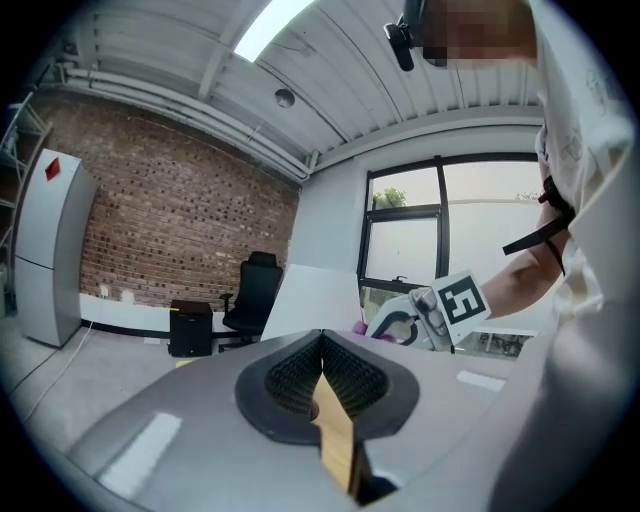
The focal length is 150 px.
Of the two, the shade @ column 304, row 300 and point column 333, row 170, the one nearest the camera is the shade @ column 304, row 300.
The estimated depth of point column 380, row 173 from the camera is 1.89 metres.
The distance between the lens and point column 209, row 282 is 1.57 metres.
The distance between the lens and point column 201, row 341 is 1.14 metres.
The depth of point column 315, row 226 is 2.13 metres.
Relative to the camera, point column 452, row 251 sits at a depth of 1.19 metres.
In camera coordinates, point column 292, row 231 has a depth of 2.45 metres.
The 3D distance between point column 380, row 173 and the shade @ column 304, row 300 comes to 2.23 metres.
